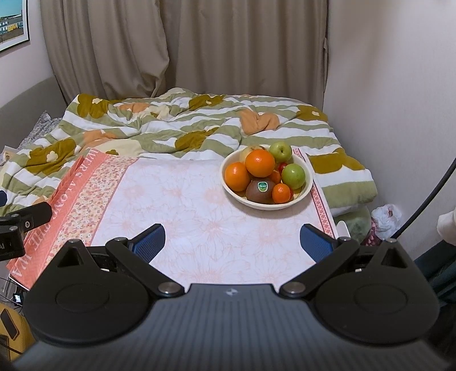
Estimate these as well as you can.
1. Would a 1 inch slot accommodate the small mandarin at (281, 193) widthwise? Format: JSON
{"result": false}
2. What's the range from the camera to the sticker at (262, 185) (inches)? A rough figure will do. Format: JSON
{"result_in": 16}
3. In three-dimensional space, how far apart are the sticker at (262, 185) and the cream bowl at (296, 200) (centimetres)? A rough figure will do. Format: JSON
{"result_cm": 7}
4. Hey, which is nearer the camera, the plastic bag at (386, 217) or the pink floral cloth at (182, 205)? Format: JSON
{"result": "pink floral cloth"}
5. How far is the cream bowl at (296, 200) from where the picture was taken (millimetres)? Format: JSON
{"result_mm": 384}
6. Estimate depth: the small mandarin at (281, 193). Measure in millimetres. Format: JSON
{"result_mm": 382}
